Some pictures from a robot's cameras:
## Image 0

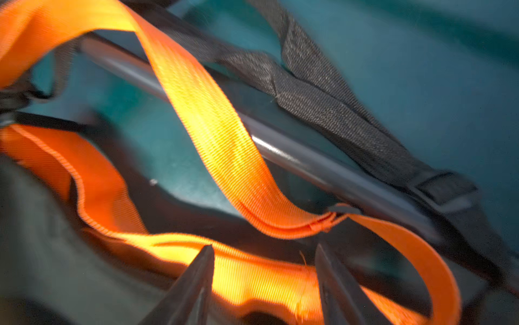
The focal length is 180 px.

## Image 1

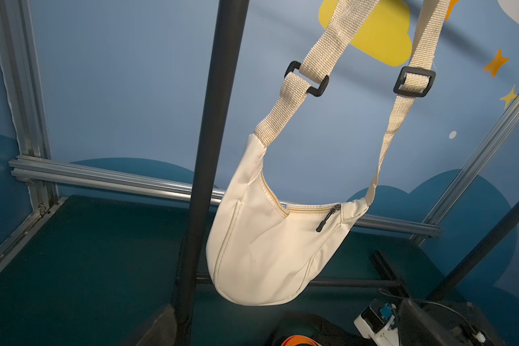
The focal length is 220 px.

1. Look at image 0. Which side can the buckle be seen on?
right
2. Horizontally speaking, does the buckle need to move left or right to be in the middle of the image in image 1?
left
